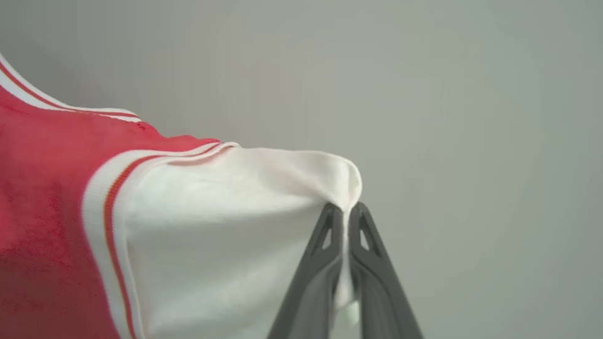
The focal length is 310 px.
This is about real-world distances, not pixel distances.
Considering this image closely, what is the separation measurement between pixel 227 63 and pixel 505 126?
27.8cm

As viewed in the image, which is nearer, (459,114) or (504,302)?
(459,114)

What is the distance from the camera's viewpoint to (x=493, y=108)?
28.2 cm

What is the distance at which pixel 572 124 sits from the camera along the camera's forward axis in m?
0.273

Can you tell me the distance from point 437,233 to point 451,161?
7.9 centimetres

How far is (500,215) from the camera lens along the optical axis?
301 mm

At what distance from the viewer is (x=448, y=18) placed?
10.61 inches

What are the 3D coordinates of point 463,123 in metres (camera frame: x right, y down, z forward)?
(0.159, -0.046, 0.287)

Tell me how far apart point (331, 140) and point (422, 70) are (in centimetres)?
10.7

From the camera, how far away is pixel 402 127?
0.942 feet

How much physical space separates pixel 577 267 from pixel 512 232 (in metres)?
0.092

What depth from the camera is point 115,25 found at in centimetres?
31.0

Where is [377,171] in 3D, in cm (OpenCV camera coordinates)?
(7.6, 0.2, 30.0)

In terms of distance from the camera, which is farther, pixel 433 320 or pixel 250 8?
pixel 433 320

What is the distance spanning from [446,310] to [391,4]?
13.40 inches

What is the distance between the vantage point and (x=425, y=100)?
283mm

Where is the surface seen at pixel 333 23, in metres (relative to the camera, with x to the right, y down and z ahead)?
(0.028, -0.127, 0.266)

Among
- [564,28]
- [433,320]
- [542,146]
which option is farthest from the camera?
[433,320]

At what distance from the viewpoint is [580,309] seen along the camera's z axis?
313 millimetres

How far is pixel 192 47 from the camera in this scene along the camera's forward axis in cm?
30.0

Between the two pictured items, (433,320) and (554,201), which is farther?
(433,320)

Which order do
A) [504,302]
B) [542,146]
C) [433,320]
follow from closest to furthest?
[542,146] → [504,302] → [433,320]

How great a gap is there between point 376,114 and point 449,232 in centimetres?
14.9
